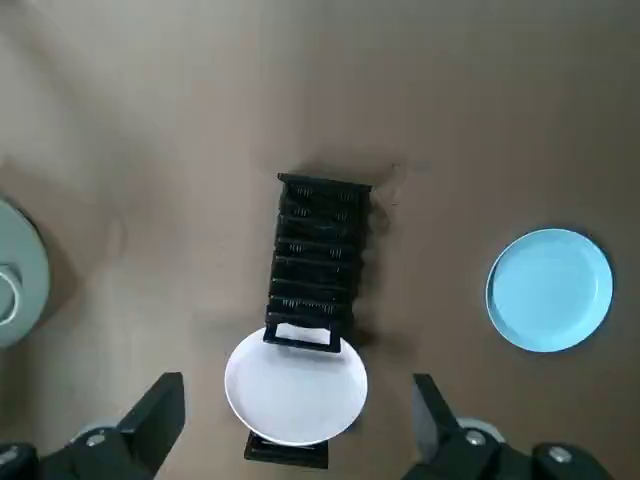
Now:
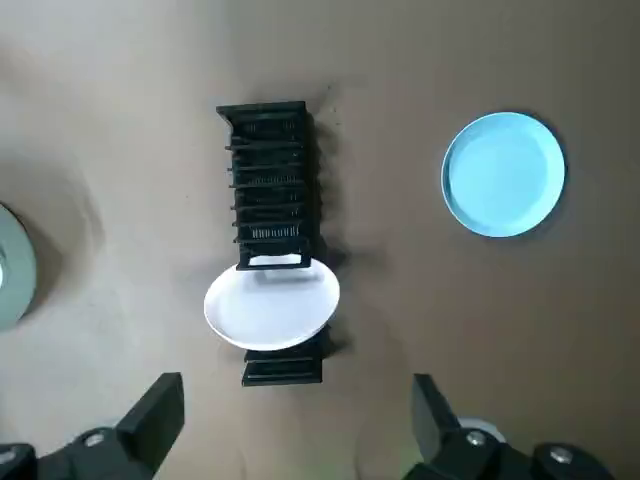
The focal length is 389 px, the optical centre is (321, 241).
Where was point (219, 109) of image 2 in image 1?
[281, 176]
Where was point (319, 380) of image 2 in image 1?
[324, 467]
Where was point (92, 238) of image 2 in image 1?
[113, 269]
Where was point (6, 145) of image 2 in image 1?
[44, 157]
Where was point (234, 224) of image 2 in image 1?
[267, 292]
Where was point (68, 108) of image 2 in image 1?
[117, 132]
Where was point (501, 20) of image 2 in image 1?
[578, 136]
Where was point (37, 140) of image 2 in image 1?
[77, 158]
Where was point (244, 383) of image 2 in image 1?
[247, 456]
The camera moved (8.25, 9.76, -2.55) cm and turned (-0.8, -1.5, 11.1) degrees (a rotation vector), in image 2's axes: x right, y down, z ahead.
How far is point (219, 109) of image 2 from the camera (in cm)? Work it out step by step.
Same point in image 1: (281, 176)
Lens distortion: small
Corrected for the turn = (281, 176) rotated by (0.8, 1.5, -11.1) degrees = (279, 179)
Parallax in y = 179 − 109 = 70 px
Pixels from centre = 179 − 241 = -62 px
Depth = (focal length × move down − pixels from centre × move ahead) / parallax = (389 × 9.76 − (-62) × (-2.55)) / 70 = (3796.64 − 158.1) / 70 = 3638.54 / 70 = 52.0 cm
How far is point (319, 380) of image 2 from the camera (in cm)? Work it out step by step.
Same point in image 1: (324, 467)
Lens distortion: small
Corrected for the turn = (324, 467) rotated by (0.8, 1.5, -11.1) degrees = (377, 455)
Parallax in y = 455 − 380 = 75 px
Pixels from centre = 455 − 241 = 214 px
Depth = (focal length × move down − pixels from centre × move ahead) / parallax = (389 × 9.76 − 214 × (-2.55)) / 75 = (3796.64 − (-545.7)) / 75 = 4342.34 / 75 = 57.9 cm
